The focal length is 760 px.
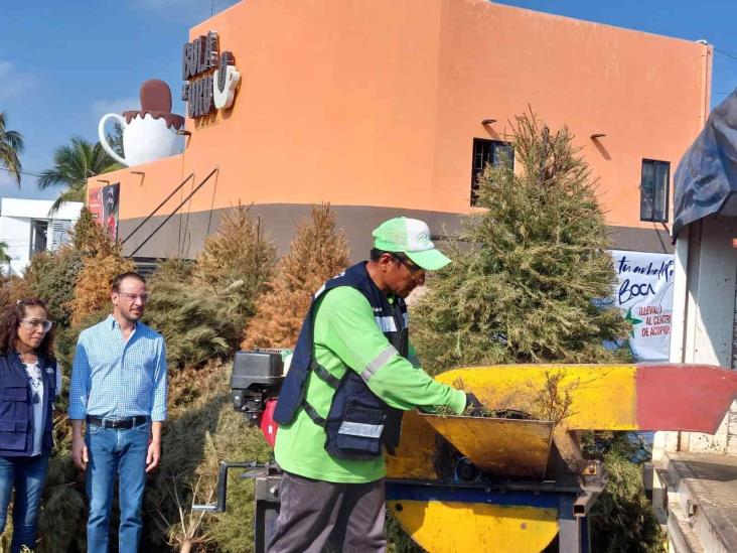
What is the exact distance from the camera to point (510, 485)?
11.2ft

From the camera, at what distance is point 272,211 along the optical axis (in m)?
13.1

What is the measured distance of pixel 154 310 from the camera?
7.12 meters

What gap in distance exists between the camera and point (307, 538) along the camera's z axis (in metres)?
3.33

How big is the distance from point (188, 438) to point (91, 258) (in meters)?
3.80

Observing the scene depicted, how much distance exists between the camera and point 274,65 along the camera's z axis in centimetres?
1320

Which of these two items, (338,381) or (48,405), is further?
(48,405)

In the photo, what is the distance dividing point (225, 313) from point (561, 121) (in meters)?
8.31

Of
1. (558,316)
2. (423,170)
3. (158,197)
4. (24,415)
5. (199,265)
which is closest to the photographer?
(24,415)

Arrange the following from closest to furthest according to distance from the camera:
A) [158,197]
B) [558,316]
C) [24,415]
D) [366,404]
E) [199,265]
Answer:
1. [366,404]
2. [24,415]
3. [558,316]
4. [199,265]
5. [158,197]

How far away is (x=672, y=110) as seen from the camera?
47.9 feet

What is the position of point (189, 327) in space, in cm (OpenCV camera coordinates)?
(-169, 49, 721)

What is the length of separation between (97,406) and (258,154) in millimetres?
9413

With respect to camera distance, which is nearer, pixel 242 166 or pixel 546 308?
pixel 546 308

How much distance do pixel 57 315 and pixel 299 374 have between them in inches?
269

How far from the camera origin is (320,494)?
3.32 meters

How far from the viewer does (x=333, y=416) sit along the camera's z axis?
323cm

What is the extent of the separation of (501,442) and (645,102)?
41.6ft

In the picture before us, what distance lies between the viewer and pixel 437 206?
12.8 meters

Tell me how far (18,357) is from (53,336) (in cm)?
30

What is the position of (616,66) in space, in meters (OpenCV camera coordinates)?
(4.56, -3.85, 14.00)

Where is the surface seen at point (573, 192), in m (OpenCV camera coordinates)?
(1.53, -0.63, 5.70)

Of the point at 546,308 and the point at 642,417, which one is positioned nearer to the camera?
the point at 642,417
